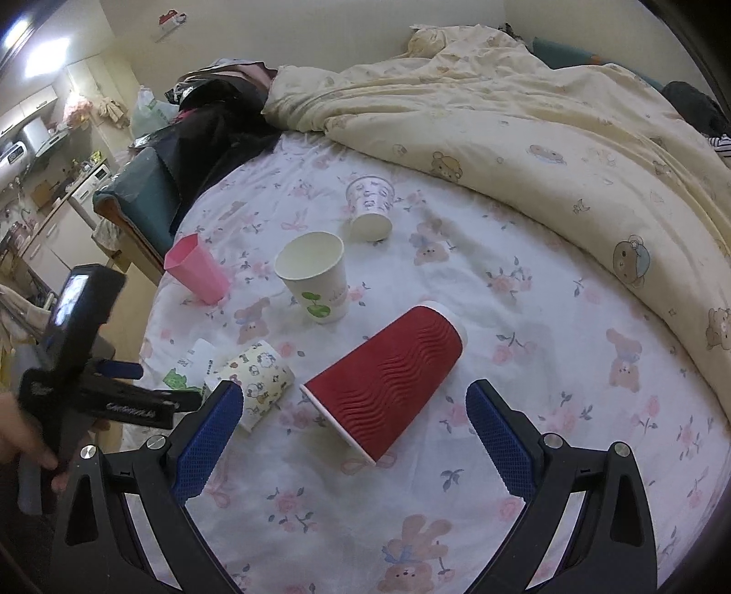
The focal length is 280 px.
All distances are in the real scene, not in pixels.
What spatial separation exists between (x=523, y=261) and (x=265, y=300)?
0.314 m

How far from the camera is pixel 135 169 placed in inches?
15.39

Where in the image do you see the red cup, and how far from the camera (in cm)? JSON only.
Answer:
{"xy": [389, 379], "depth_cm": 18.6}

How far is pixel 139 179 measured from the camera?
40.1 centimetres

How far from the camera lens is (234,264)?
0.405m

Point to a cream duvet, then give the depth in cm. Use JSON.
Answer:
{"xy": [526, 124], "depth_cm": 33.0}

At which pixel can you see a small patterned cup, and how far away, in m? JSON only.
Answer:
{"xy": [370, 206], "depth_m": 0.332}

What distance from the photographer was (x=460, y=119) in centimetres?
35.5

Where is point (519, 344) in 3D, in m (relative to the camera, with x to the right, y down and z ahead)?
(0.156, 0.038, 0.231)

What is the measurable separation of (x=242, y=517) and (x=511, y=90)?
0.906m

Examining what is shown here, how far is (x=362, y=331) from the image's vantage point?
292 millimetres

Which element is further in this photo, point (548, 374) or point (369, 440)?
point (548, 374)

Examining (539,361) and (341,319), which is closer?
(539,361)

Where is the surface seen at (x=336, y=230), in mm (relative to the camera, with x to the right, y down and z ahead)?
(-26, -107, 400)

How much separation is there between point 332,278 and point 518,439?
0.692 ft

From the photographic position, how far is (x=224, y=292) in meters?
0.378

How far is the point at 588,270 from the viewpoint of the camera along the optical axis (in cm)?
23.5

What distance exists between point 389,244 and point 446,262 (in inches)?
3.16

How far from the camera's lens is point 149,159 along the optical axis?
426mm

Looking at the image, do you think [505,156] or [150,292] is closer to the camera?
[505,156]
